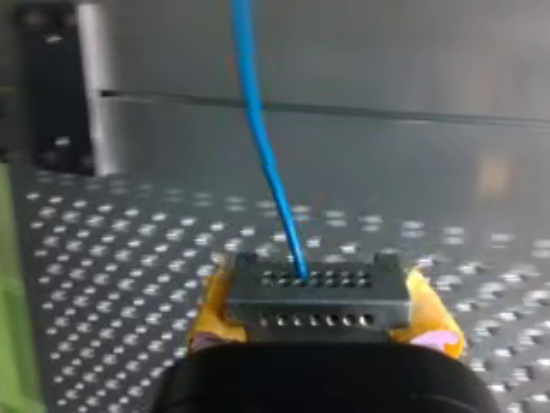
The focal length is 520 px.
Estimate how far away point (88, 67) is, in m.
0.297
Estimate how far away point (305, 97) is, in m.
0.258
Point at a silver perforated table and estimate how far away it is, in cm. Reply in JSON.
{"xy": [543, 258], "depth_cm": 23.6}
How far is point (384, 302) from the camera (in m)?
0.112
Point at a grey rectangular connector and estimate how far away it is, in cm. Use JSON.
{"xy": [318, 288], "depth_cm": 11.7}
